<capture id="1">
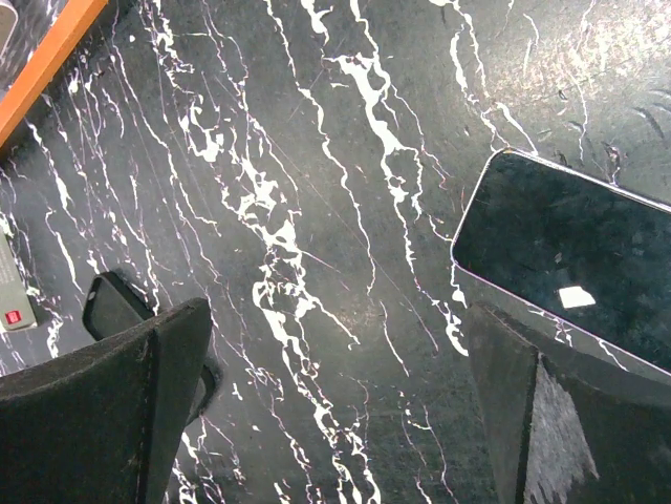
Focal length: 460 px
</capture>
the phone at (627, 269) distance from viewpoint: 8.3 inches
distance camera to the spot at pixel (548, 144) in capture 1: 8.6 inches
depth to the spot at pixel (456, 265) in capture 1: 10.2 inches
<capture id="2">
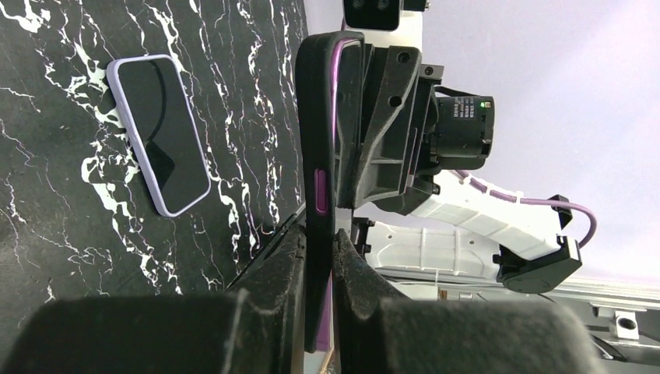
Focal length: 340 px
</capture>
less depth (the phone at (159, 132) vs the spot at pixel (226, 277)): the phone at (159, 132)
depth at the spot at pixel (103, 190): 11.0 inches
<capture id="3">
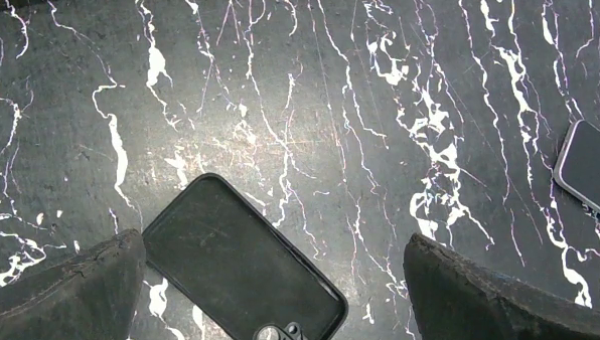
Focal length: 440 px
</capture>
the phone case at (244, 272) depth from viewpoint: 12.0 inches
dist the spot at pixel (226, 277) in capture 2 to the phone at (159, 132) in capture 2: 8.2 inches
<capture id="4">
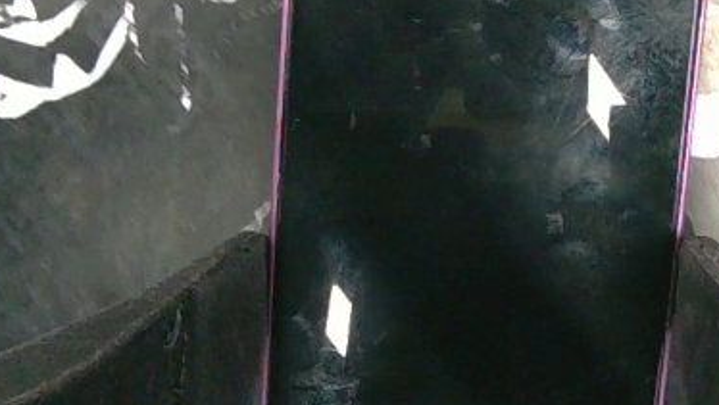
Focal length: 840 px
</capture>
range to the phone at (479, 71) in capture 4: 5.5 inches
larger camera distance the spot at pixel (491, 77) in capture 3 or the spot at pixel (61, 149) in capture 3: the spot at pixel (491, 77) in capture 3
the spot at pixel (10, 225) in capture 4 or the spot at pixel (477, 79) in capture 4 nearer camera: the spot at pixel (477, 79) in capture 4
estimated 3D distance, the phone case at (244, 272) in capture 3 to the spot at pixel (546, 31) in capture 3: 14.5 inches
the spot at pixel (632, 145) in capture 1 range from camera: 7.9 inches
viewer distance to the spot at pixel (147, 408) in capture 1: 4.3 inches
